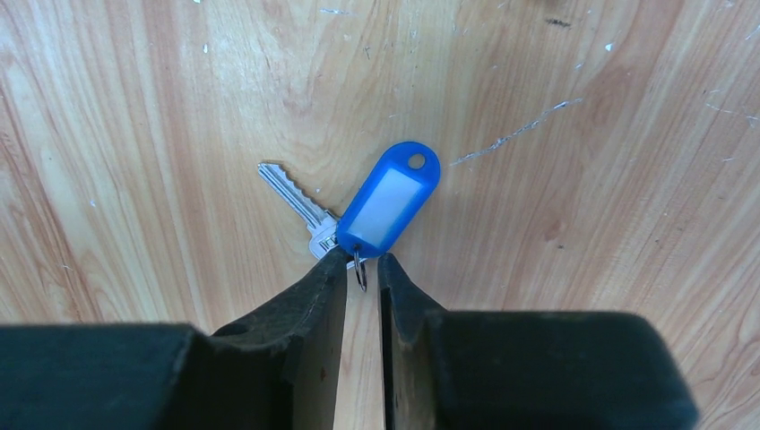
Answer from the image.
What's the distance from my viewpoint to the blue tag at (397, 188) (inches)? ~5.1 in.
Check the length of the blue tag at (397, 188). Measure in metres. ~0.048 m.
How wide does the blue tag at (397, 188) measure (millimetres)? ~20 mm.
